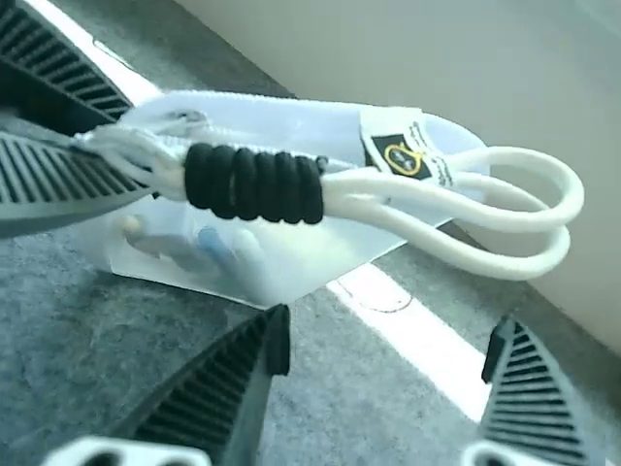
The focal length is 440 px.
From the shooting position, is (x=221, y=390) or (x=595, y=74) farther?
(x=595, y=74)

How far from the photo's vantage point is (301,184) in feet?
0.366

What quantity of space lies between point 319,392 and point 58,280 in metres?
0.177

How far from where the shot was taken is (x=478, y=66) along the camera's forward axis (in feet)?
1.411

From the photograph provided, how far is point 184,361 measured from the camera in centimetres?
26.5

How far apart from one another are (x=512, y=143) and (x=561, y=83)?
7.0 centimetres

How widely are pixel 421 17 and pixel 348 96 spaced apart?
114mm

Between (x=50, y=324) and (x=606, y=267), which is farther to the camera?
(x=606, y=267)

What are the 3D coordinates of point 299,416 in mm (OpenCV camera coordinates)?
(-14, 116, 277)

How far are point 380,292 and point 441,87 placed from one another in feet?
0.747

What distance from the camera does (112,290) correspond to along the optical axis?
0.272 metres

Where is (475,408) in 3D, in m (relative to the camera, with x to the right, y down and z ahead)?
(0.124, 0.140, 0.352)

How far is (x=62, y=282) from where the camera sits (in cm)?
26.1

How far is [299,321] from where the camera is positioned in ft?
1.060

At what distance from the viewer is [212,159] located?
0.371 ft

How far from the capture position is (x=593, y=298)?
19.19 inches

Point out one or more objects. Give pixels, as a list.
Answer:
- small printed tag (402, 153)

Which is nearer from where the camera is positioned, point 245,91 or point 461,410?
point 461,410
